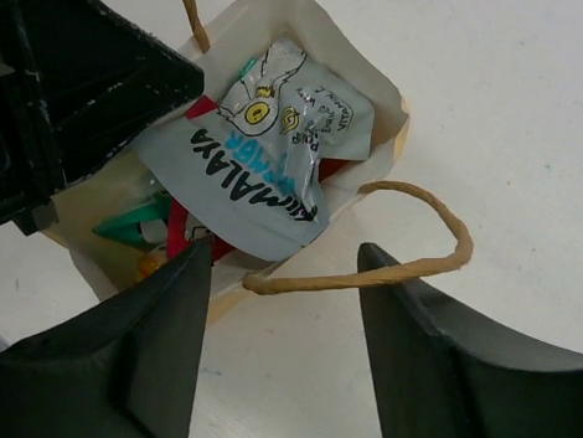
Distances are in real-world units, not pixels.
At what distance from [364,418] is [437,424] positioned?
0.311 metres

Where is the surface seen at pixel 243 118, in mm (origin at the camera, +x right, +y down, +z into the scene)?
(-22, -45, 219)

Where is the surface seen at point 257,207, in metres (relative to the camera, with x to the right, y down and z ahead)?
(-0.014, -0.005, 0.199)

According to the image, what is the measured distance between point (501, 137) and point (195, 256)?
0.347m

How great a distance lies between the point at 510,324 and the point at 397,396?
315mm

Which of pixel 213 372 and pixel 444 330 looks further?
pixel 213 372

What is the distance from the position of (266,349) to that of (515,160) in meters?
0.251

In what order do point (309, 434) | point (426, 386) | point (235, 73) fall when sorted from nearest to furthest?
point (426, 386) < point (235, 73) < point (309, 434)

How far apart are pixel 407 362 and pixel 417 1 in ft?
1.365

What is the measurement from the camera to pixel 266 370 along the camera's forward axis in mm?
367

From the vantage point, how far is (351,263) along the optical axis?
1.253ft

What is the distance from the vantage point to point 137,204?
23.0 centimetres

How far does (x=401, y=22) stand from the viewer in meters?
0.425

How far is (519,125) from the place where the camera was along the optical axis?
15.93 inches

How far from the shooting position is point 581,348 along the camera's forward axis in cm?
36.8

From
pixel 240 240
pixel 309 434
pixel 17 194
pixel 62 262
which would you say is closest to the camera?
pixel 17 194

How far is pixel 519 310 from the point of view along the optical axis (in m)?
0.374

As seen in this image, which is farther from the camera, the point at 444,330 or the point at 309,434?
the point at 309,434

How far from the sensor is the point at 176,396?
0.341 feet

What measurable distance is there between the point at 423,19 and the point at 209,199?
320 mm

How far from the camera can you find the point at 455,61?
16.42 inches

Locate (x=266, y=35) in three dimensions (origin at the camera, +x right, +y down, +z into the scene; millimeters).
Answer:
(-12, -87, 228)
